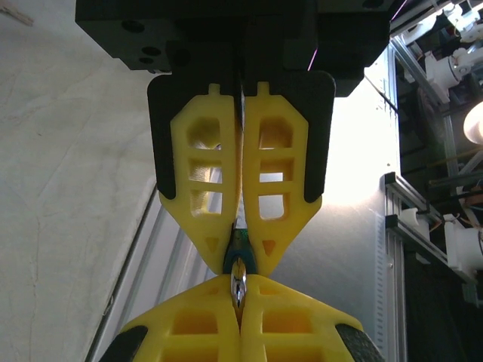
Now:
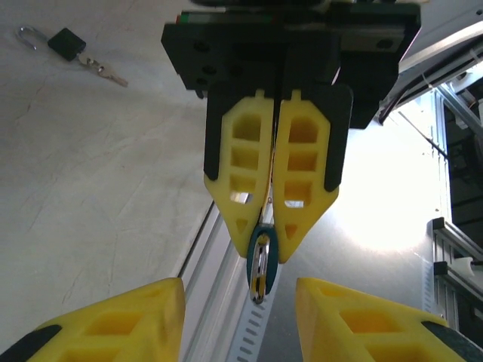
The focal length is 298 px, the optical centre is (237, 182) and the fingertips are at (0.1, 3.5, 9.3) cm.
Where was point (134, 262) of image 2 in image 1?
[66, 254]
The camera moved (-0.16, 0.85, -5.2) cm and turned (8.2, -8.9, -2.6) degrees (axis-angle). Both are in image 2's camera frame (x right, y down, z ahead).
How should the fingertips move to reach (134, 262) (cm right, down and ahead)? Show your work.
Match in image 1: (66, 254)
Lens distortion: small
With the camera's turn undone = (66, 254) rotated by (-8.2, 8.9, 2.6) degrees = (113, 287)
Disparity in y = 287 - 262 = 25 px
Pixels from centre = 287 - 182 = 105 px
Depth = (focal length * move down - pixels from centre * move ahead) / disparity = (298 * 0.85 - 105 * (-5.2)) / 25 = (253.3 - (-546)) / 25 = 799.3 / 25 = 32.0 cm
Right of the camera ≈ -11.1 cm
Down from the camera ≈ 8.8 cm
From the fingertips = (right, down, depth) - fingertips = (-11.1, 8.8, 32.0) - (0.1, 3.5, 9.3) = (-11.2, 5.3, 22.7) cm
Between the fingers? no
